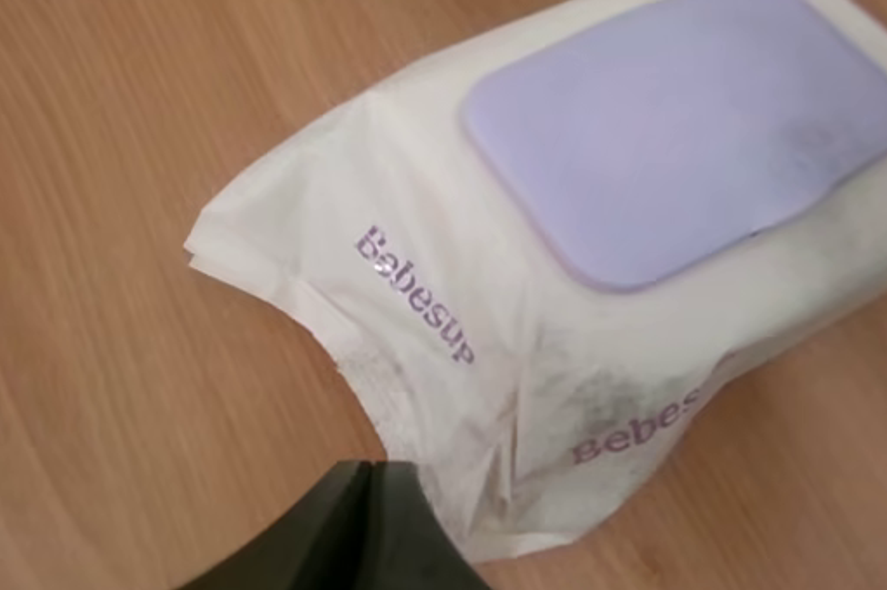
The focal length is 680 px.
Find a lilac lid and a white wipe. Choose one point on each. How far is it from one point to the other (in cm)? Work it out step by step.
Lilac lid: pixel (686, 125), depth ≈ 16.5 cm
White wipe: pixel (535, 391), depth ≈ 14.9 cm
Gap across the image ≈ 7.5 cm
Depth gap = 16.5 − 14.9 = 1.6 cm
Total distance = √(gap across the image² + depth gap²) = √(7.5² + 1.6²) = 7.7 cm
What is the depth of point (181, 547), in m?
0.19
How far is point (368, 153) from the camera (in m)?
0.17
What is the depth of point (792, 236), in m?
0.16
